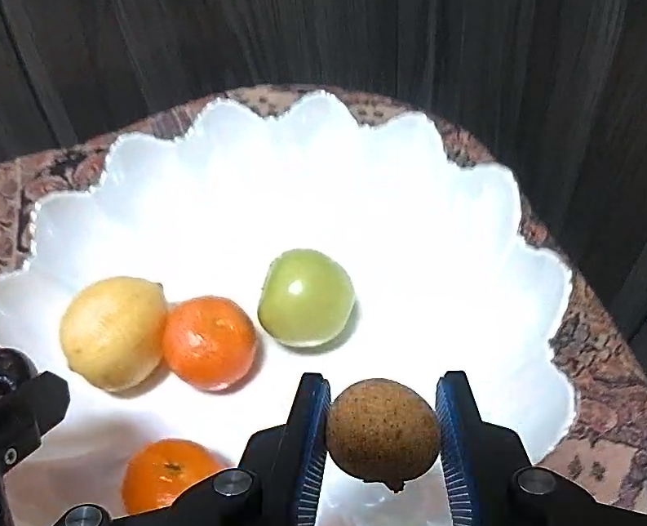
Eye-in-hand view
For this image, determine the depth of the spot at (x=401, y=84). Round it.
It's roughly 59 centimeters from the lens.
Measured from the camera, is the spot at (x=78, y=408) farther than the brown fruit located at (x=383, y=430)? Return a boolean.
true
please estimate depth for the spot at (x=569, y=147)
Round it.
It's 37 centimeters away.
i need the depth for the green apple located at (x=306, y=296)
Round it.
Somewhere near 23 centimeters.
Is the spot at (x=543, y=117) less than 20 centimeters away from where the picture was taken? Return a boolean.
false
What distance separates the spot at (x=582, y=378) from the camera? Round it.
That's 23 centimeters.
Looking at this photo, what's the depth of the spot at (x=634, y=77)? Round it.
The camera is 27 centimeters from the spot at (x=634, y=77).
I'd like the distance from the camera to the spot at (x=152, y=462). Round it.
Maybe 19 centimeters.
